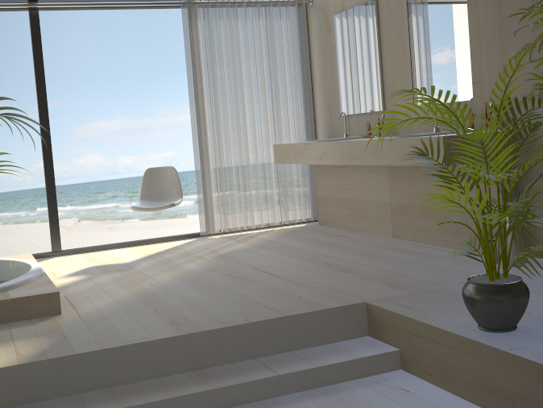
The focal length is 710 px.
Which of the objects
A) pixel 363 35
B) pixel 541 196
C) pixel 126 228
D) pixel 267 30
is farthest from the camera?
pixel 126 228

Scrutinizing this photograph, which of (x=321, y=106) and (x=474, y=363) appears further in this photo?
(x=321, y=106)

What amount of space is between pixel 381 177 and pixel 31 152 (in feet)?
38.3

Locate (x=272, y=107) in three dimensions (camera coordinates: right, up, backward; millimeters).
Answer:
(10, 875, -6464)

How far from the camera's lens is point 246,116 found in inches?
250

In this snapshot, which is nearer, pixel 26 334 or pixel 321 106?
pixel 26 334

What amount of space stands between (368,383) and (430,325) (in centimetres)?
39

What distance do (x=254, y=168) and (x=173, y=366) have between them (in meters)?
3.41

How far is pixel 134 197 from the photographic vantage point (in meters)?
16.3

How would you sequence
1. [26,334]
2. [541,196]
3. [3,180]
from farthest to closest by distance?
[3,180] → [541,196] → [26,334]

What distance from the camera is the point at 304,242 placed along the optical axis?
566 cm

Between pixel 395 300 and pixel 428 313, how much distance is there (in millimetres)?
297

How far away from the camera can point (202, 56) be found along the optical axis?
20.3ft

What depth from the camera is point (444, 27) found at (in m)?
4.91

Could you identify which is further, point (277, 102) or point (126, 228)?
point (126, 228)

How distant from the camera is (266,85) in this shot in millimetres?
6466

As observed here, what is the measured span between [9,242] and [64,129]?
2.77 meters

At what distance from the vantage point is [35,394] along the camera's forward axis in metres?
2.97

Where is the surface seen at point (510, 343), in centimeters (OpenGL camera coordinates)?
(91, -53, -281)

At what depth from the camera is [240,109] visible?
638cm

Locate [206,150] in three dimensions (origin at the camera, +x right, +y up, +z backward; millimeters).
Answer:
(-571, 471, -6233)

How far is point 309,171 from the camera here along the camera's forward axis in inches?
261

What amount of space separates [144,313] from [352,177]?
9.11 feet
